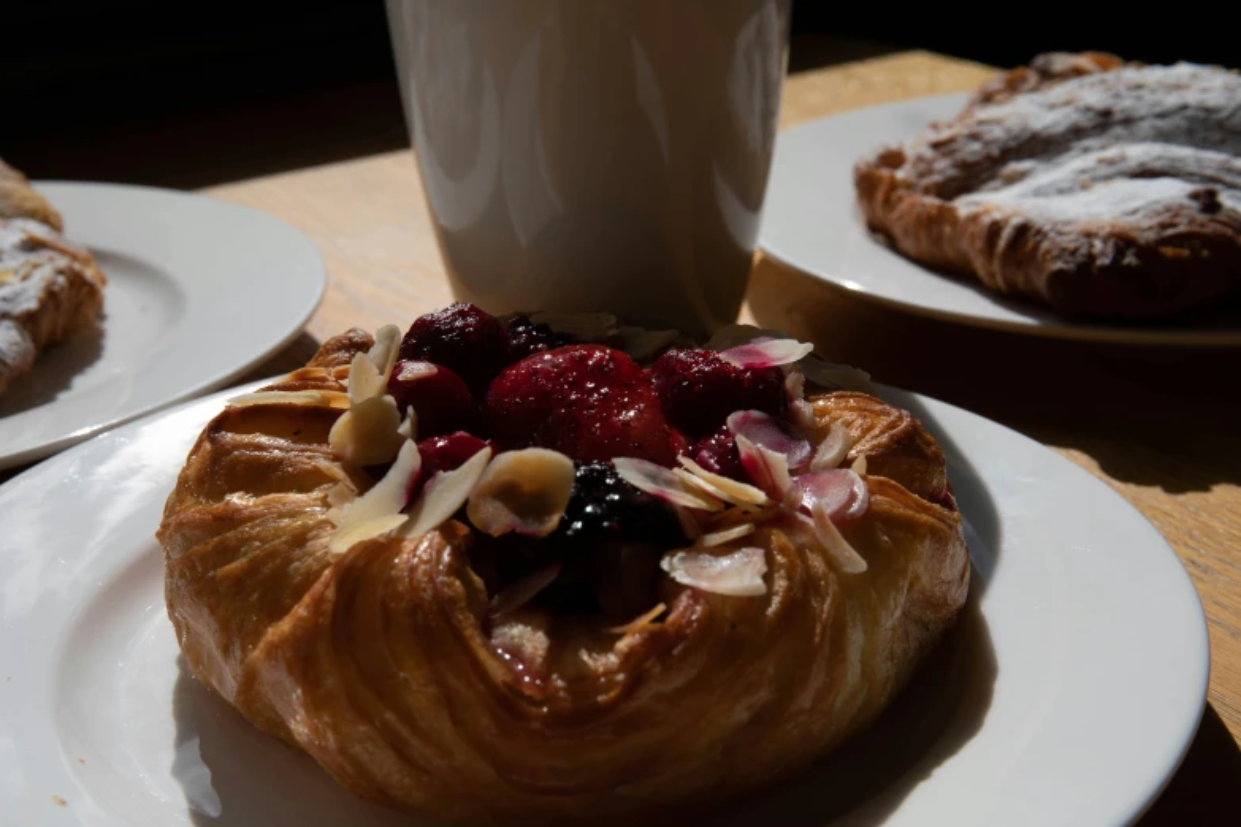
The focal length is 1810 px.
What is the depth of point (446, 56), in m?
0.294
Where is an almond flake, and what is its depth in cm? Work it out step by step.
Position in the image: (290, 400)
Opposite edges: (229, 400), (347, 398)
Size in the image = √((347 - 229)² + (400 - 398)²) = 118 px
Actual size ≈ 1.7 cm
Depth = focal length · actual size / size in the image = 1810 · 1.7 / 118 = 26.1 cm
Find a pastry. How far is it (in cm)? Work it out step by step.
Position in the image: (557, 564)
Opposite edges: (170, 564), (969, 564)
Size in the image = 969 - 170 = 799 px
Actual size ≈ 9.9 cm
Depth = focal length · actual size / size in the image = 1810 · 9.9 / 799 = 22.4 cm
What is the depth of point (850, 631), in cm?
22.3
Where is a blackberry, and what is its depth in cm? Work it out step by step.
Position in the image: (615, 512)
Opposite edges: (569, 498), (682, 533)
Size in the image = √((682 - 569)² + (533 - 498)²) = 118 px
Actual size ≈ 1.5 cm
Depth = focal length · actual size / size in the image = 1810 · 1.5 / 118 = 23.0 cm
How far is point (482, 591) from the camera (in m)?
0.220
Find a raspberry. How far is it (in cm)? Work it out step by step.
Position in the image: (579, 406)
Opposite edges: (488, 392), (666, 422)
Size in the image = √((666 - 488)² + (422 - 392)²) = 181 px
Actual size ≈ 2.5 cm
Depth = focal length · actual size / size in the image = 1810 · 2.5 / 181 = 25.0 cm
